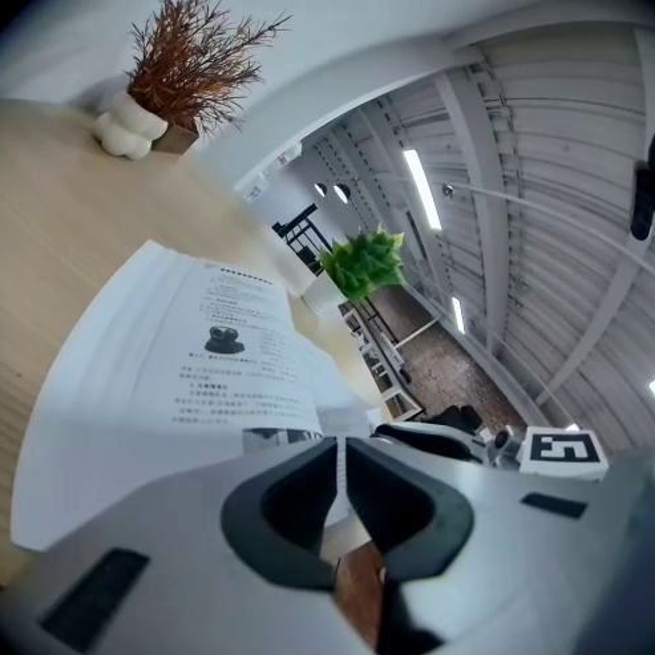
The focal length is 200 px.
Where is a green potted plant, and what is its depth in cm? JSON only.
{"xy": [362, 266], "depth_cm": 48.6}
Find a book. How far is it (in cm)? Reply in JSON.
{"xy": [186, 367], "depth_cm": 10.8}
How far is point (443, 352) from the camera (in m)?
4.228
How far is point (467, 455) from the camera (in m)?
0.157
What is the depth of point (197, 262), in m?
0.192
